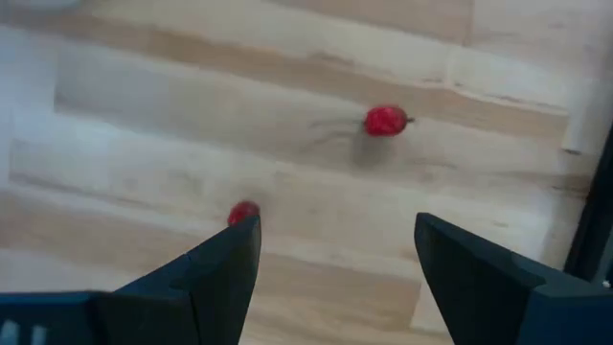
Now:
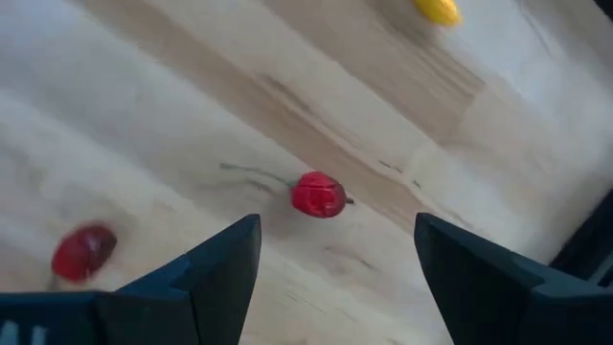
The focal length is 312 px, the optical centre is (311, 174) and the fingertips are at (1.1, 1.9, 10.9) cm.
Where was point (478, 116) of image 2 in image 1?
[485, 11]
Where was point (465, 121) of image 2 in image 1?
[476, 18]
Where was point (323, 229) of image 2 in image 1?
[400, 148]
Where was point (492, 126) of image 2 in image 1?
[504, 13]
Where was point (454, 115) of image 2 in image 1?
[464, 18]
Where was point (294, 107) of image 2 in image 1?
[343, 66]
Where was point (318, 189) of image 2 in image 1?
[384, 119]
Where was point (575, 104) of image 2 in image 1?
out of view
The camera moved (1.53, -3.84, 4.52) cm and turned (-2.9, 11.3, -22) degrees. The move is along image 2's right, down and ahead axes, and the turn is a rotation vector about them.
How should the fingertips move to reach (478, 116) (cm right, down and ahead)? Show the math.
Same point in image 1: (485, 11)
Lens distortion: small
With the camera's turn undone = (485, 11) rotated by (2.9, -11.3, 22) degrees = (461, 69)
Disparity in y = 69 - 116 = -47 px
Pixels from centre = 69 - 174 = -105 px
Depth = (focal length · move down - pixels from centre · move ahead) / disparity = (312 · (-3.84) - (-105) · 4.52) / (-47) = (-1198.08 - (-474.6)) / (-47) = -723.48 / (-47) = 15.4 cm
Right of the camera = (x - centre x) · depth / focal length = (478 - 311) · 15.4 / 312 = 8.2 cm
Down from the camera = (y - centre y) · depth / focal length = (116 - 174) · 15.4 / 312 = -2.9 cm
Offset = (right, down, depth) - fingertips = (8.2, -2.9, 15.4) - (1.1, 1.9, 10.9) = (7.1, -4.8, 4.5) cm
Between the fingers? no
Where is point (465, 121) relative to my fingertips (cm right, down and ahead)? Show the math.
Same point in image 1: (476, 18)
Lens distortion: small
With the camera's turn undone = (476, 18) rotated by (2.9, -11.3, 22) degrees = (452, 71)
Disparity in y = 71 - 121 = -50 px
Pixels from centre = 71 - 174 = -103 px
Depth = (focal length · move down - pixels from centre · move ahead) / disparity = (312 · (-3.84) - (-103) · 4.52) / (-50) = (-1198.08 - (-465.56)) / (-50) = -732.52 / (-50) = 14.7 cm
Right of the camera = (x - centre x) · depth / focal length = (465 - 311) · 14.7 / 312 = 7.3 cm
Down from the camera = (y - centre y) · depth / focal length = (121 - 174) · 14.7 / 312 = -2.5 cm
Offset = (right, down, depth) - fingertips = (7.3, -2.5, 14.7) - (1.1, 1.9, 10.9) = (6.2, -4.4, 3.8) cm
Between the fingers? no
